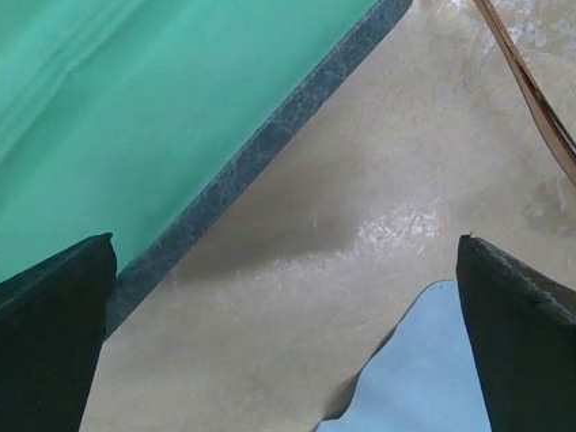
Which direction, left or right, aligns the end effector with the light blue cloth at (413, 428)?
Right.
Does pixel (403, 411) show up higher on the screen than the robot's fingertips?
No.
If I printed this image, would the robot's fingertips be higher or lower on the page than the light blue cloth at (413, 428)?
Higher.
